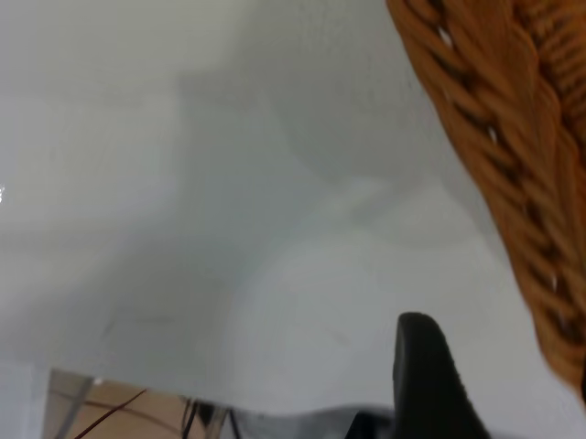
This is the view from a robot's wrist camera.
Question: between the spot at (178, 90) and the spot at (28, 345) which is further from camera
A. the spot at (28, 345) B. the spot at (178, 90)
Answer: A

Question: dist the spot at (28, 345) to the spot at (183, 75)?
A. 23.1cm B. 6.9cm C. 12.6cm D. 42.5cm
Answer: C

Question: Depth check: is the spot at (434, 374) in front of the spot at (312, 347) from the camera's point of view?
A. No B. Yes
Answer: B

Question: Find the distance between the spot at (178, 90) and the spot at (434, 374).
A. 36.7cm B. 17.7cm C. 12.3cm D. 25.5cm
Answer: C

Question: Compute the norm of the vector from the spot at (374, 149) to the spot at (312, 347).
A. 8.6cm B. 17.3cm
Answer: A

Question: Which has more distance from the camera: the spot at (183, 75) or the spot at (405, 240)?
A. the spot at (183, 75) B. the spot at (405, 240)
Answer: B

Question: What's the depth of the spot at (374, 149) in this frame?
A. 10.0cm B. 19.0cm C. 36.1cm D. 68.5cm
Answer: B

